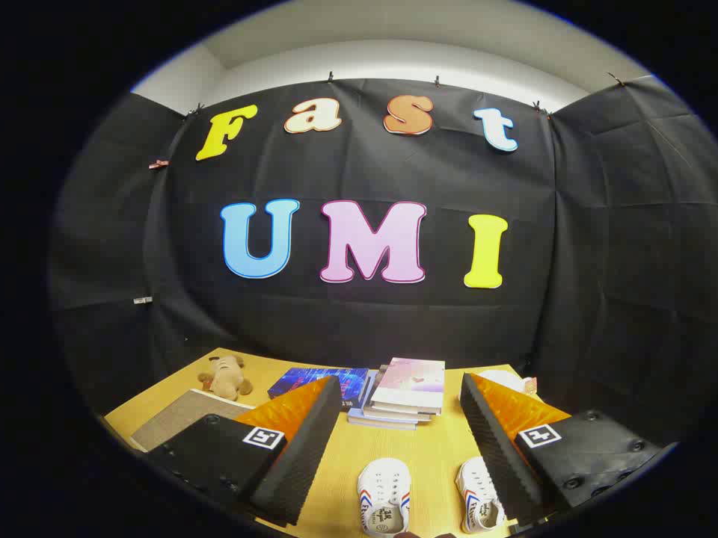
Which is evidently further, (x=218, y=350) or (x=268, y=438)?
(x=218, y=350)

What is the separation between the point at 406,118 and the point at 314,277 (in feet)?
2.761

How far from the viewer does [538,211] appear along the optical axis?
0.824 m

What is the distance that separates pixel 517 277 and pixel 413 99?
102.4 cm

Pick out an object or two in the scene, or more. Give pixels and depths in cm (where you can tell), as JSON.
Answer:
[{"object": "wooden table", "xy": [374, 451], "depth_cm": 37.5}, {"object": "pale ceiling", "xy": [399, 20]}]

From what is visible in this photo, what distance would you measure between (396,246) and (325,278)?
0.287 m

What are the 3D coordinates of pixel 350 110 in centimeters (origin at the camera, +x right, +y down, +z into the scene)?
(-7.8, -77.7, 84.9)

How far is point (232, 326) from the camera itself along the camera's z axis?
0.942 m

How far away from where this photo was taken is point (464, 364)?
34.49 inches

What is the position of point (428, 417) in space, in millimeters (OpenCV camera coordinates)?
(137, 381, 438)

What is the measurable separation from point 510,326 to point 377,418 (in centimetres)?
73.5

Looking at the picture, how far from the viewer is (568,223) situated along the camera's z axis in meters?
0.777

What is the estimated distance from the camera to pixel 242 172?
2.949 feet

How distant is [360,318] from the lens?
0.886 meters

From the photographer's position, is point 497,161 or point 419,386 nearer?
point 419,386

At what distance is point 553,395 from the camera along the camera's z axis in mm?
710

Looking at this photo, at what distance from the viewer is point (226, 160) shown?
90.6cm

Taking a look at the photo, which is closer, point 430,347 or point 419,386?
point 419,386
